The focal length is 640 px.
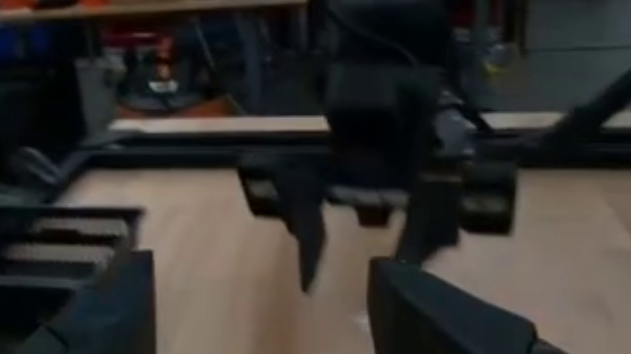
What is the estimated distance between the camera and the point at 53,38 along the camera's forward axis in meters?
3.022

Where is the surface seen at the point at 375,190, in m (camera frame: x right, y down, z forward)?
(0.038, 0.009, 0.436)

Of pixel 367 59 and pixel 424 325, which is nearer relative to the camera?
pixel 424 325

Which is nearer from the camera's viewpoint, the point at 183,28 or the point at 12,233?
the point at 12,233

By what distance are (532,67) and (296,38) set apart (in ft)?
4.296

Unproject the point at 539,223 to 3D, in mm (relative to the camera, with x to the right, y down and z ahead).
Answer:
(182, 39, 547)

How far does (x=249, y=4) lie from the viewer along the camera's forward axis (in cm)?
258.8

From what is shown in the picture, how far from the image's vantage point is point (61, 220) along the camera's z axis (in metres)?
0.488

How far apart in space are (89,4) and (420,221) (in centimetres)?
256.2

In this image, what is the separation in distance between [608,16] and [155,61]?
10.789 ft

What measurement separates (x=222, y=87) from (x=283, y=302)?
7.702 ft

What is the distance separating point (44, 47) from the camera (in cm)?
299.1

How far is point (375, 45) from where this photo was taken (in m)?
0.423

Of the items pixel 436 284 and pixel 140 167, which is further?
pixel 140 167

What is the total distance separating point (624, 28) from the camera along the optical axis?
162.21 inches

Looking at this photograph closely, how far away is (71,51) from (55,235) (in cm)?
292.4

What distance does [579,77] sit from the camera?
11.337ft

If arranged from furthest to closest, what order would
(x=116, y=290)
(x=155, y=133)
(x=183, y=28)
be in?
(x=183, y=28)
(x=155, y=133)
(x=116, y=290)

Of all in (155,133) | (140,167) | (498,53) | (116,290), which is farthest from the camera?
(498,53)

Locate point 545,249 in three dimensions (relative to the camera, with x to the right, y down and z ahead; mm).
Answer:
(174, 56, 510)

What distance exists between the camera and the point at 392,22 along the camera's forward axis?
42.3cm

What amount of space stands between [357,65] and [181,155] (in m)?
0.321

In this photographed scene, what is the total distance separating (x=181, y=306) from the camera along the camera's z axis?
44.7 cm
